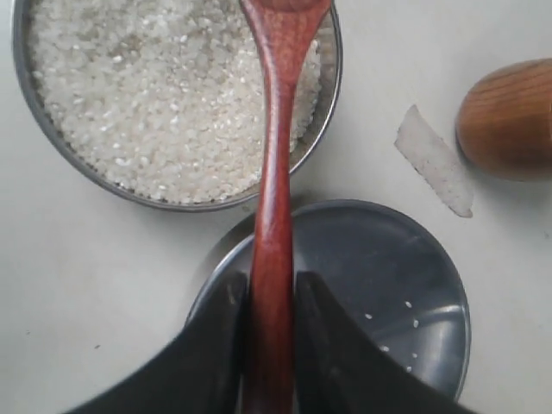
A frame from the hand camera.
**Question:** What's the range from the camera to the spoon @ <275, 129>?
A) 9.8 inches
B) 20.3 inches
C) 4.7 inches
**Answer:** C)

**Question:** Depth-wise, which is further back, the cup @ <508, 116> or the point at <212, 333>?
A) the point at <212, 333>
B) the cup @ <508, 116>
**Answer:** B)

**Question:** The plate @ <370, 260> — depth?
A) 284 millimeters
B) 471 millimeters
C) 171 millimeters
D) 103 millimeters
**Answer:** A)

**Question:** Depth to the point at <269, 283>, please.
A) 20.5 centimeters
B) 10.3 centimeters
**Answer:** B)

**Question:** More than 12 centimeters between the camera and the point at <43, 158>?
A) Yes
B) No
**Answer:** A)

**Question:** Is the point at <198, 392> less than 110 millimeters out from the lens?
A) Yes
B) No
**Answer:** A)

